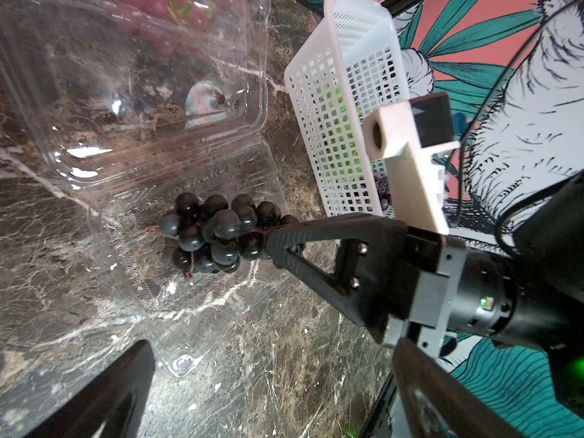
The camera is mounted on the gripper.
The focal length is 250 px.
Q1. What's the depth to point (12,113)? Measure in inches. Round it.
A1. I'd estimate 6 in.

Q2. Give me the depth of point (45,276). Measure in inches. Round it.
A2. Estimated at 6 in.

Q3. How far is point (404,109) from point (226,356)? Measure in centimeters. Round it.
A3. The distance is about 26 cm.

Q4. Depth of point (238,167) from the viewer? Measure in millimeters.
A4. Approximately 285 mm.

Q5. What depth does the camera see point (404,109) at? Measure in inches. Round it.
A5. Estimated at 6 in.

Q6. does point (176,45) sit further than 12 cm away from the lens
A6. yes

